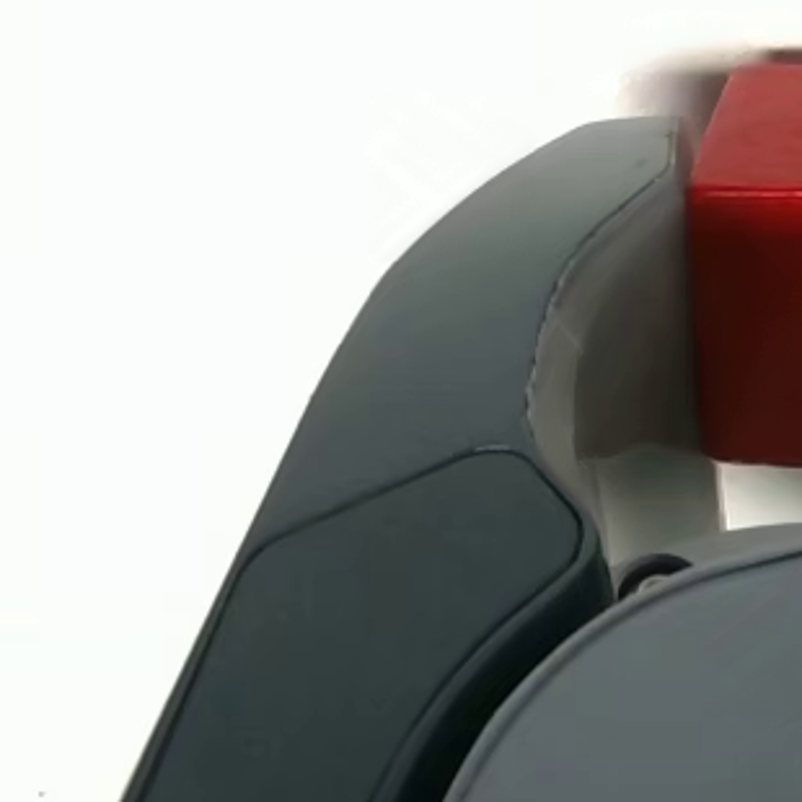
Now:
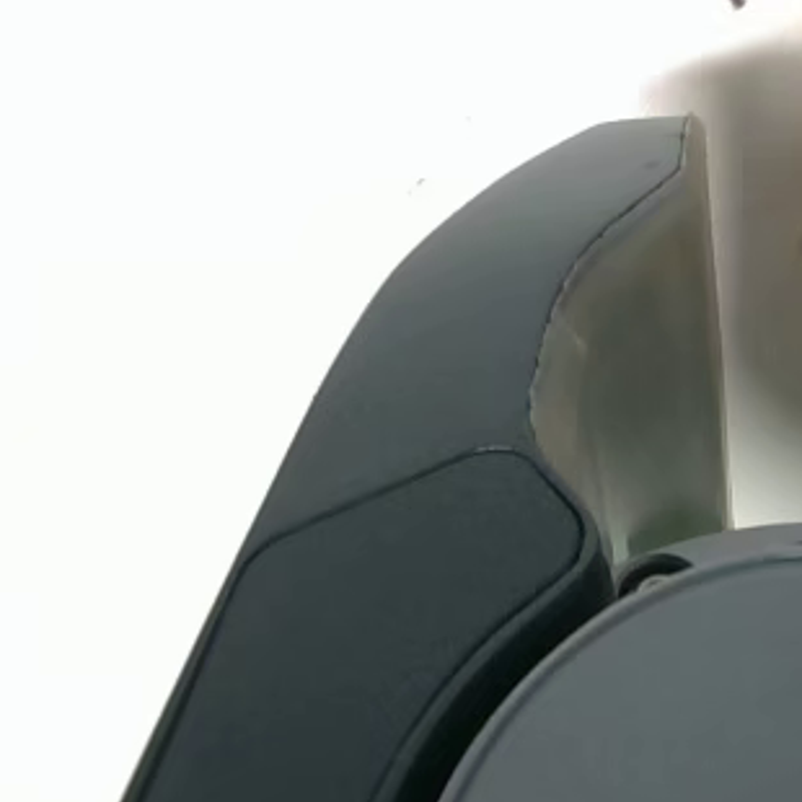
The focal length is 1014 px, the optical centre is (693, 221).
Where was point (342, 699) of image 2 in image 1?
on the gripper
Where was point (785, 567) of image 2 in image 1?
on the gripper
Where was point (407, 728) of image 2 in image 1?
on the gripper
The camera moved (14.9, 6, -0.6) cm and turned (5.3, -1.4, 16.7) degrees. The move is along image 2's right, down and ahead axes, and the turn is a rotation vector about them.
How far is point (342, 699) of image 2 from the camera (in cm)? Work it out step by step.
Same point in image 1: it moves with the camera, so can't triangulate
Estimated depth ≈ 6.0 cm
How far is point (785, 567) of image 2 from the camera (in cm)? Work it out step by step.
Same point in image 1: it moves with the camera, so can't triangulate
Estimated depth ≈ 6.2 cm
